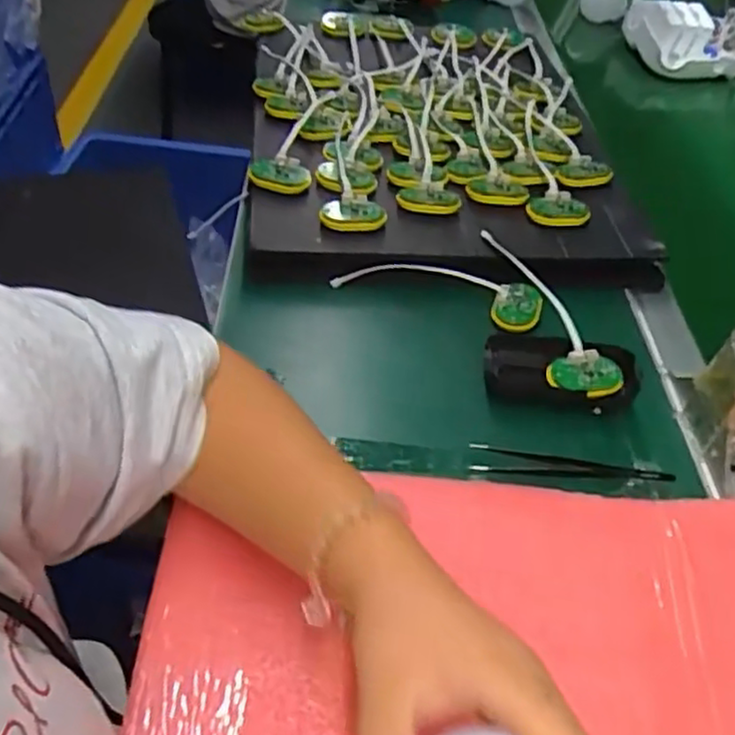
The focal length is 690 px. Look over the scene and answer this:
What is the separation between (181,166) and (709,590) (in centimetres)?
87.5

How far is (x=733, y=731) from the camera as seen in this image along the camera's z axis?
0.348 metres

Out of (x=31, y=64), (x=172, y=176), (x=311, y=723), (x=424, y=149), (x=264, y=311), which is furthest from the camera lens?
(x=31, y=64)

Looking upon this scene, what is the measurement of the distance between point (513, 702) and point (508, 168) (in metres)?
0.529

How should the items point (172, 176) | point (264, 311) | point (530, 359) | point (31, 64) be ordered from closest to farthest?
point (530, 359) < point (264, 311) < point (172, 176) < point (31, 64)

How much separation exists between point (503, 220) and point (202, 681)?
1.471 ft

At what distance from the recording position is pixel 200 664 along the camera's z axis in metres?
0.352

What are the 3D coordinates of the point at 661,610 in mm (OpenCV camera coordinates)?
(169, 140, 399)

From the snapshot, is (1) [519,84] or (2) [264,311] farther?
(1) [519,84]

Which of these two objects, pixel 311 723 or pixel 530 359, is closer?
pixel 311 723

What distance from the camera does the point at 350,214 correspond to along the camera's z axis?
0.590 metres

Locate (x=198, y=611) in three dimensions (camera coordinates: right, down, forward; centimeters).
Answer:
(-9.1, 13.1, 37.3)

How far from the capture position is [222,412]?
35.2cm

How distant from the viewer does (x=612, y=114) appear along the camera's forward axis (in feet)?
3.318

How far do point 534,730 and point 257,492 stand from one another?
16.9 centimetres

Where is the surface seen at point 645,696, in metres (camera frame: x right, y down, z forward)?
(0.146, 0.173, 0.365)

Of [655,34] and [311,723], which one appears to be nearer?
[311,723]

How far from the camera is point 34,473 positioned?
27.0 cm

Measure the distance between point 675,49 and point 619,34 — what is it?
6.21 inches

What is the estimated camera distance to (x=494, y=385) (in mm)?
499

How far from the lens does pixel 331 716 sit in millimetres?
341

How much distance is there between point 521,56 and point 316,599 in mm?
749

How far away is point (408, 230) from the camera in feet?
1.981
